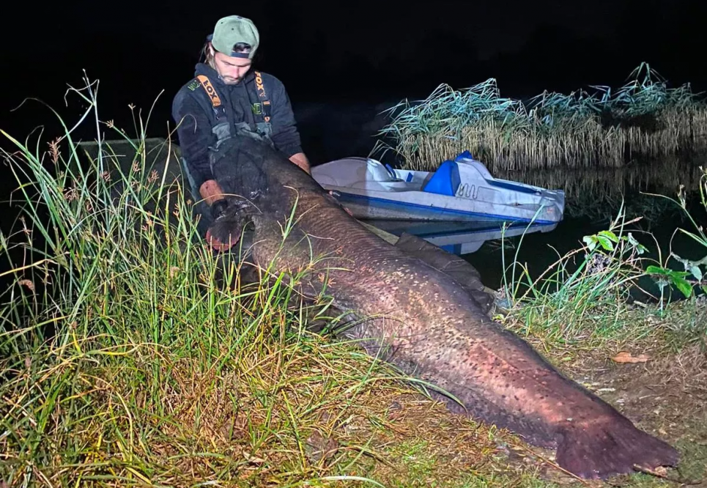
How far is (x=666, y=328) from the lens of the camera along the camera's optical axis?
348cm

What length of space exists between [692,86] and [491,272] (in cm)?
1303

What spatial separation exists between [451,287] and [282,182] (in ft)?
3.43

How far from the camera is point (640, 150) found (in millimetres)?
11688

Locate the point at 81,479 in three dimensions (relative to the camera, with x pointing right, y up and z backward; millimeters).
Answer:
(-777, -673, -2201)

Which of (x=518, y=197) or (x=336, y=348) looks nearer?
(x=336, y=348)

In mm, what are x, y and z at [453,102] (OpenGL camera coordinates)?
(1439, 2032, -11039)

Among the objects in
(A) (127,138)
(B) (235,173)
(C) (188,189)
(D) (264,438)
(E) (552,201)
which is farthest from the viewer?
(E) (552,201)

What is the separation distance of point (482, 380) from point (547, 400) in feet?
0.80

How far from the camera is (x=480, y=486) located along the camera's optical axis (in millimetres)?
2439

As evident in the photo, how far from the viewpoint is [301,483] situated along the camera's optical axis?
7.41 feet

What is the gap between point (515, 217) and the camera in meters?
8.97

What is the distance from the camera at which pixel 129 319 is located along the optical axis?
2689 millimetres

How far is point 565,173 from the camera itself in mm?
11133

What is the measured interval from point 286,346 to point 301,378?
0.24 metres

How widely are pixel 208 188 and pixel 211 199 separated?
10 cm

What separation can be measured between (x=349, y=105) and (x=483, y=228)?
11.2m

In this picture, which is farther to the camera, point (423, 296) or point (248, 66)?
point (248, 66)

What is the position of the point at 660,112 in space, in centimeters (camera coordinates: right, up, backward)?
(468, 201, -1174)

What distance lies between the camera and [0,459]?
2293mm

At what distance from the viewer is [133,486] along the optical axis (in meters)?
2.21

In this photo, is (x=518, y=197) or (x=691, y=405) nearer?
(x=691, y=405)

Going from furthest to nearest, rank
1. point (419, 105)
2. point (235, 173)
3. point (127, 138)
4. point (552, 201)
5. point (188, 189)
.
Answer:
point (419, 105) → point (552, 201) → point (188, 189) → point (235, 173) → point (127, 138)
